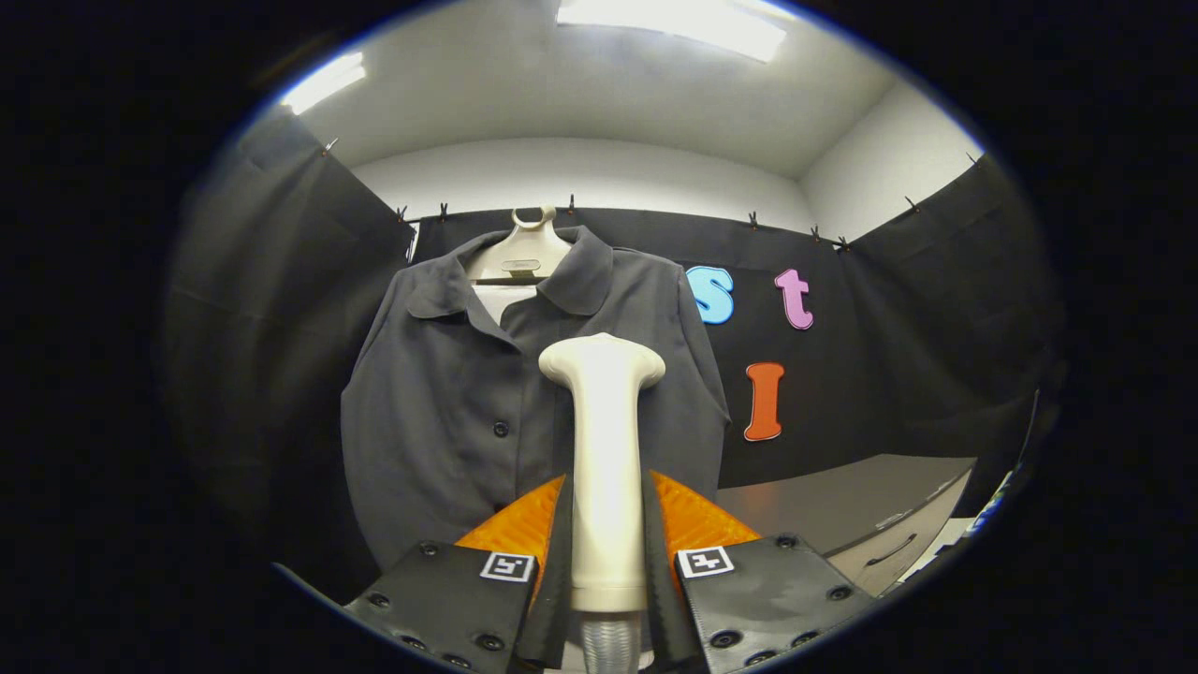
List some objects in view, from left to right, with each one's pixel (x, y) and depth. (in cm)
1. dark gray shirt: [450, 417]; 29.0 cm
2. beige plastic hanger: [533, 251]; 38.2 cm
3. blue letter: [711, 287]; 106.3 cm
4. orange letter: [766, 377]; 100.4 cm
5. pink letter: [793, 287]; 108.9 cm

